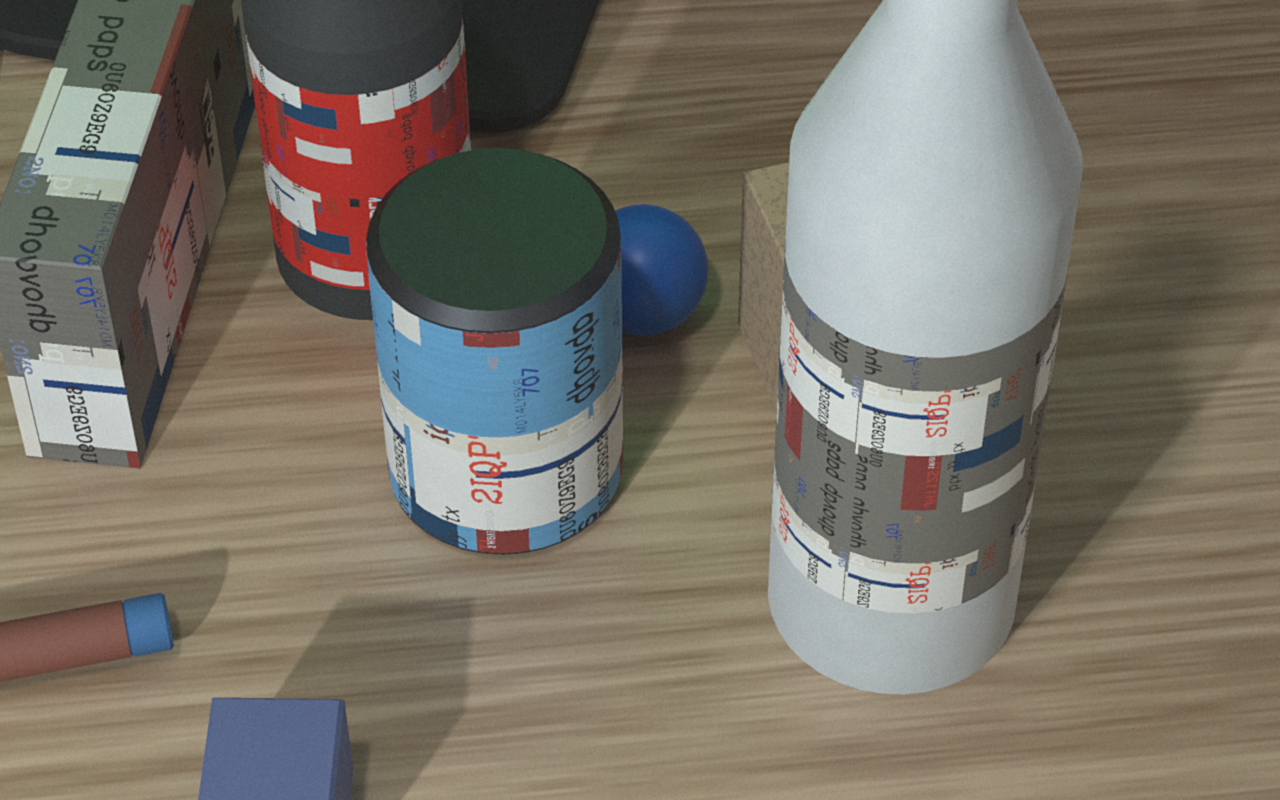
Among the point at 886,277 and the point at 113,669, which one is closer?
the point at 886,277

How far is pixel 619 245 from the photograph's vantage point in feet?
2.86

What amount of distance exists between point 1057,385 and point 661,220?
0.14 meters

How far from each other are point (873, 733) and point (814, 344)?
14.3 centimetres

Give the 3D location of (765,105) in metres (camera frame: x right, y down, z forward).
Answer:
(0.044, -0.104, 1.064)

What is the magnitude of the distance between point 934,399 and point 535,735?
17.3 centimetres

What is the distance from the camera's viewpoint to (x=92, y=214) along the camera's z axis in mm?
899

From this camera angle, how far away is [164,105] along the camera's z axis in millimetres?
938

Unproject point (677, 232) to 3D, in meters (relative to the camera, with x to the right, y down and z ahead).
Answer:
(0.012, -0.054, 0.968)

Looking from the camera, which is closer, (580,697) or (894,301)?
(894,301)

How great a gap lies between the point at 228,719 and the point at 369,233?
0.478 ft

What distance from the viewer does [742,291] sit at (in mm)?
978

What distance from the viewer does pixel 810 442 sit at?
0.83 meters

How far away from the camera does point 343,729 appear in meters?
0.85

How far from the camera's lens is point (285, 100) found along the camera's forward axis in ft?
3.05

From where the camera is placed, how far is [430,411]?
34.79 inches

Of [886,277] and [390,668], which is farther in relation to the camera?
[390,668]
